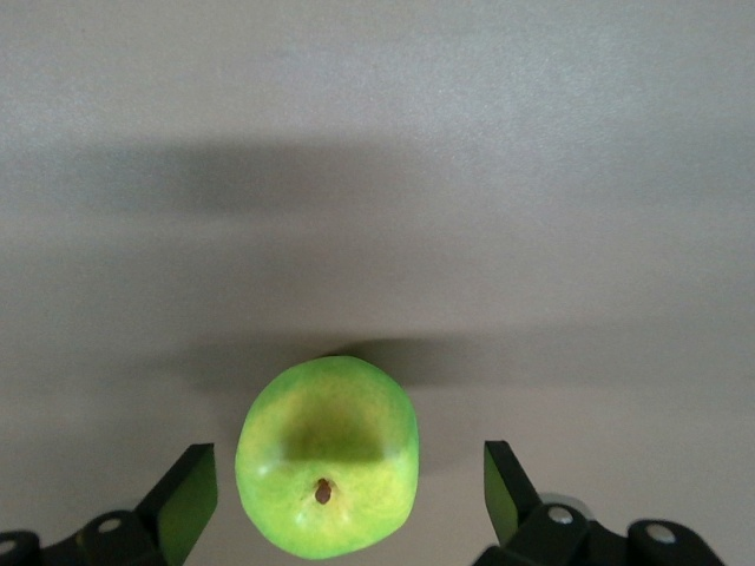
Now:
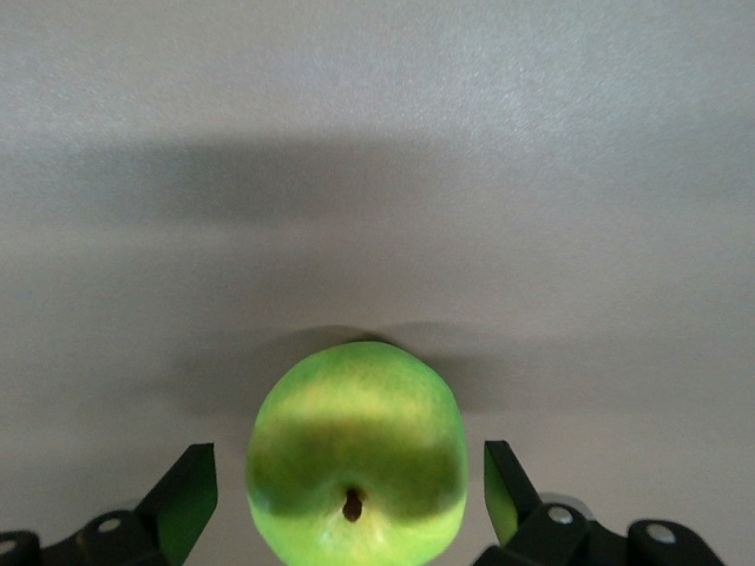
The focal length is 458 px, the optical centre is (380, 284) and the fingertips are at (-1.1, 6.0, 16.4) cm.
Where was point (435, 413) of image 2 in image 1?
[392, 416]
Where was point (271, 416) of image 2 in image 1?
[258, 418]
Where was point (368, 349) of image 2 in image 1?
[338, 364]
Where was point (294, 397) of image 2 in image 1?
[277, 403]
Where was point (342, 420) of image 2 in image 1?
[314, 422]
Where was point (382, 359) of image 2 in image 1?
[350, 371]
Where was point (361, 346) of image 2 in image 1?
[333, 360]
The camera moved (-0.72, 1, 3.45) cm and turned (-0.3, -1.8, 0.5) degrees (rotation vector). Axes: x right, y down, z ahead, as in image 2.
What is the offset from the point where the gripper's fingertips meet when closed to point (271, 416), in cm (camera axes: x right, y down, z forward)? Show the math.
Match in image 1: (258, 418)
Lens distortion: small
With the camera's turn undone = (258, 418) rotated by (0.3, 1.8, -0.5) degrees = (275, 415)
Disparity in x = 275 - 271 = 4 px, too small to triangulate
Depth by eye: about 14.7 cm
Right of the camera = (x - centre x) * depth / focal length = (271 - 380) * 14.7 / 458 = -3.5 cm
Down from the camera = (y - centre y) * depth / focal length = (416 - 284) * 14.7 / 458 = 4.2 cm
Offset = (right, down, depth) - fingertips = (-3.5, 4.2, 14.7) - (-1.1, 6.0, 16.4) = (-2.4, -1.8, -1.7) cm
Between the fingers? no
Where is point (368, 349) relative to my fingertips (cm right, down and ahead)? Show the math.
Match in image 1: (338, 364)
Lens distortion: small
With the camera's turn undone = (338, 364) rotated by (0.3, 1.8, -0.5) degrees = (353, 362)
Disparity in x = 353 - 368 = -15 px
Pixels from centre = 353 - 380 = -27 px
Depth = (focal length * move right - pixels from centre * move ahead) / disparity = (458 * (-0.72) - (-27) * 3.45) / (-15) = (-329.76 - (-93.15)) / (-15) = -236.61 / (-15) = 15.8 cm
Right of the camera = (x - centre x) * depth / focal length = (368 - 380) * 15.8 / 458 = -0.4 cm
Down from the camera = (y - centre y) * depth / focal length = (349 - 284) * 15.8 / 458 = 2.2 cm
Offset = (right, down, depth) - fingertips = (-0.4, 2.2, 15.8) - (-1.1, 6.0, 16.4) = (0.7, -3.8, -0.6) cm
Between the fingers? no
